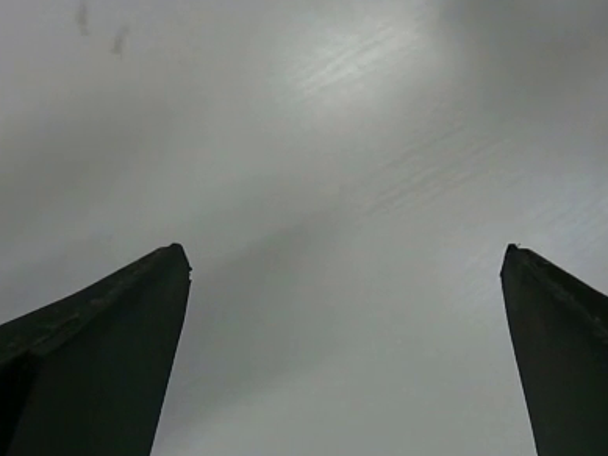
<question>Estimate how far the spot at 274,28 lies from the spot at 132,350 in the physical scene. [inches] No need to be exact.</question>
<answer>7</answer>
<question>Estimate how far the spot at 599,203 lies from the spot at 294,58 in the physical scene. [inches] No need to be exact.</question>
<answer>7</answer>
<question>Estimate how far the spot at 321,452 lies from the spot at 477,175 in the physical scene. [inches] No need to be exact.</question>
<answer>6</answer>
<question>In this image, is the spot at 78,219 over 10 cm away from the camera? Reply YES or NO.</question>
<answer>YES</answer>
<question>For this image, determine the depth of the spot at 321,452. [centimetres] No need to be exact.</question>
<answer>30</answer>
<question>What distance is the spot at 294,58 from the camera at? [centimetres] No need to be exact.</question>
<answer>27</answer>
